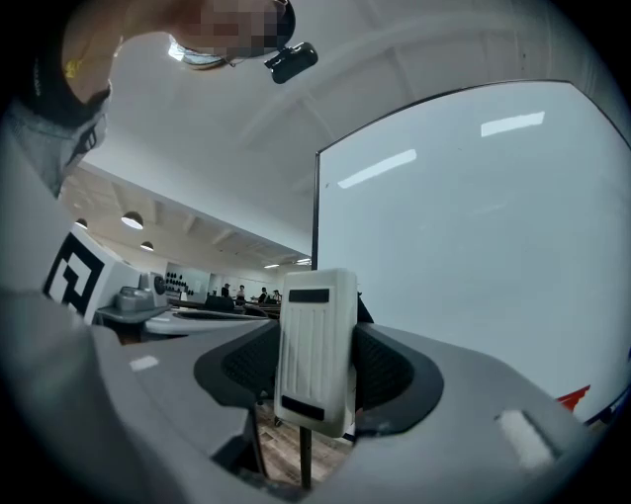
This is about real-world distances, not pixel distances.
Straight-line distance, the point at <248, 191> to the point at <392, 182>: 2873 mm.
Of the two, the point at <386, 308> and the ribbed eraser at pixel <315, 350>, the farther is the point at <386, 308>.
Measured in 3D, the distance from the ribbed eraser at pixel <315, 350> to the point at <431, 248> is 302 mm.
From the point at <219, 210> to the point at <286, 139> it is 1824 mm.
